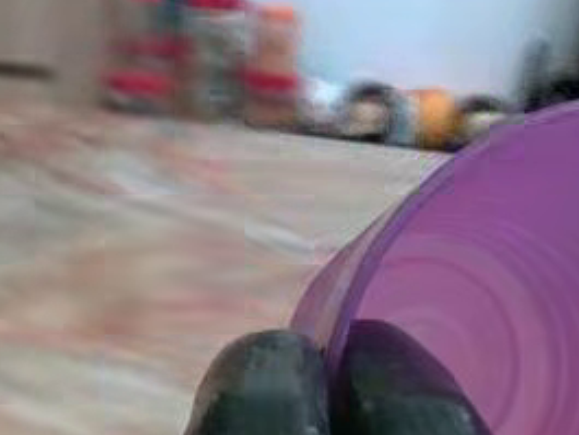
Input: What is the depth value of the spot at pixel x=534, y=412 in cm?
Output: 16.1 centimeters
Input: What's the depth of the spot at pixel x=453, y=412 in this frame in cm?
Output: 7.2 centimeters
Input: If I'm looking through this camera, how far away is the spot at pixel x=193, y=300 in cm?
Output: 54.1 centimeters
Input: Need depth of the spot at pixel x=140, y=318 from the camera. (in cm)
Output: 50.8 centimeters
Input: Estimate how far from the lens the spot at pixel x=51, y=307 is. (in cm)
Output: 50.6 centimeters
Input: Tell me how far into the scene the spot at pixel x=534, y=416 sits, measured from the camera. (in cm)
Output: 16.1 centimeters
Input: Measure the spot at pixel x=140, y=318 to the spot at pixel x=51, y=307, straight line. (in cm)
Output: 5.3 centimeters
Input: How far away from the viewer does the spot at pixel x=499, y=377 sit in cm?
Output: 16.3 centimeters
